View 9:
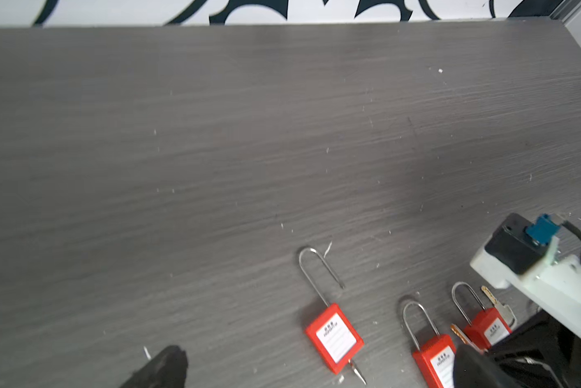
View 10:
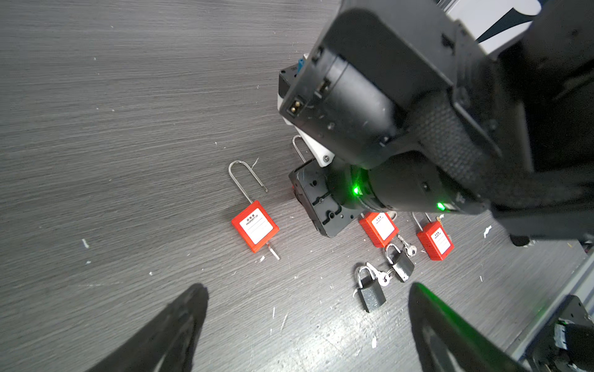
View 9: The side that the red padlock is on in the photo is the right.
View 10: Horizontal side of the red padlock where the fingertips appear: left
